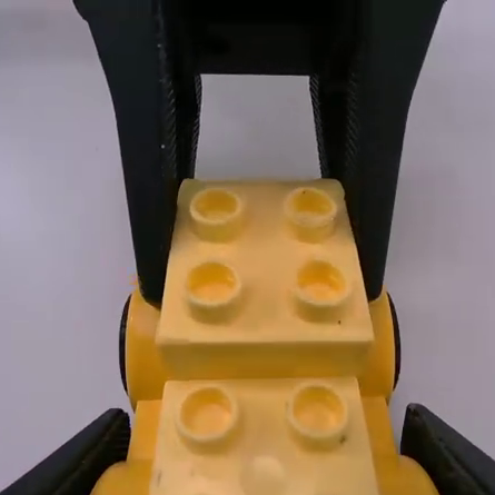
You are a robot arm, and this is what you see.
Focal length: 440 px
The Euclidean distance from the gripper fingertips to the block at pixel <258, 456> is three centimetres.
